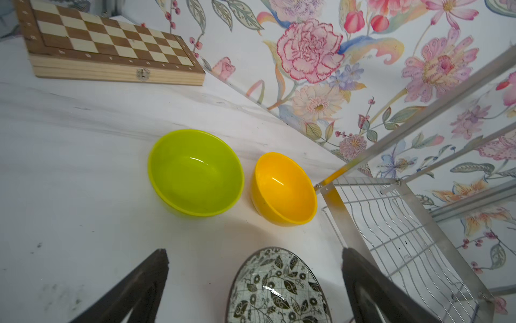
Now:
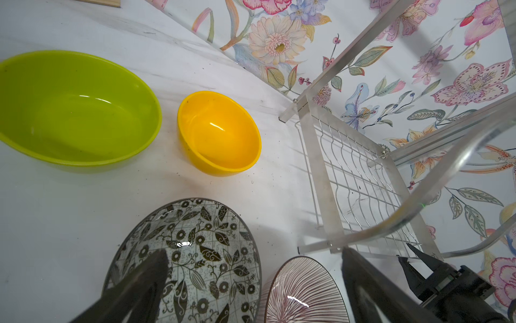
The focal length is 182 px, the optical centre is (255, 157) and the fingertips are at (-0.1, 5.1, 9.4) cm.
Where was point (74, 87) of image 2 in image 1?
[187, 153]
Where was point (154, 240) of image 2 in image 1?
[240, 282]
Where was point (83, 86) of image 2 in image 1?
[193, 151]
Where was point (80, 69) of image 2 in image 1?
[194, 141]
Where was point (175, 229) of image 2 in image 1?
[253, 273]
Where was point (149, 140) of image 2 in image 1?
[238, 196]
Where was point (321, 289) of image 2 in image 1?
out of view
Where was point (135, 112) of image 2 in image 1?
[222, 170]
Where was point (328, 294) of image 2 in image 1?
out of view
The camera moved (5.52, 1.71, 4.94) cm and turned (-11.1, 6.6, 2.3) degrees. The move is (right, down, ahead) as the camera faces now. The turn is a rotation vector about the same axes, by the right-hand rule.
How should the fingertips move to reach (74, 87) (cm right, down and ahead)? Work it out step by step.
Match in image 1: (187, 153)
Lens distortion: small
Corrected for the turn = (187, 153) rotated by (11.1, -6.6, -2.3) degrees = (159, 119)
Shift in x = 159 − 74 = 85 px
Pixels from centre = 159 − 255 = -96 px
Depth = (focal length × move right − pixels from centre × move ahead) / shift = (182 × 5.52 − (-96) × 4.94) / 85 = (1004.64 − (-474.24)) / 85 = 1478.88 / 85 = 17.4 cm
Right of the camera ≈ -17.4 cm
Down from the camera ≈ -6.2 cm
Offset = (right, down, depth) − fingertips = (-17.4, -6.2, 17.4) − (-0.1, 5.1, 9.4) = (-17.3, -11.3, 8.0) cm
Would closing now pinch that exact spot? no
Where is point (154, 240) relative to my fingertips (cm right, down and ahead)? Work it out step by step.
Match in image 1: (240, 282)
Lens distortion: small
Corrected for the turn = (240, 282) rotated by (11.1, -6.6, -2.3) degrees = (225, 238)
Shift in x = 225 − 154 = 71 px
Pixels from centre = 225 − 255 = -30 px
Depth = (focal length × move right − pixels from centre × move ahead) / shift = (182 × 5.52 − (-30) × 4.94) / 71 = (1004.64 − (-148.2)) / 71 = 1152.84 / 71 = 16.2 cm
Right of the camera ≈ -9.0 cm
Down from the camera ≈ 7.0 cm
Offset = (right, down, depth) − fingertips = (-9.0, 7.0, 16.2) − (-0.1, 5.1, 9.4) = (-8.9, 1.9, 6.8) cm
Would closing now pinch that exact spot? no
